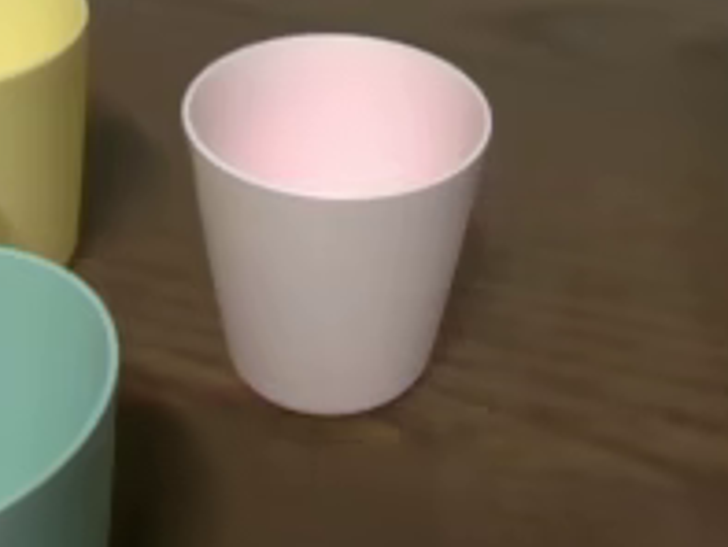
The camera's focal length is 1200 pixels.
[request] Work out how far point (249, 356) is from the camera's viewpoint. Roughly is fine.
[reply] 0.33 meters
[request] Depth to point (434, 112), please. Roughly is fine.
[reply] 0.32 meters
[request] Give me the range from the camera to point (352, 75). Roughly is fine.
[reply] 0.33 meters
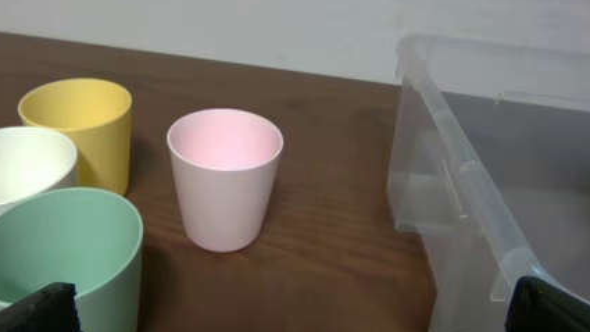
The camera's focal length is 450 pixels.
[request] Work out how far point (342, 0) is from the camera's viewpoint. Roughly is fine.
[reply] 0.55 meters
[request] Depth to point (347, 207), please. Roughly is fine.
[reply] 0.39 meters
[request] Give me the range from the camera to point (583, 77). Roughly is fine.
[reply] 0.37 meters
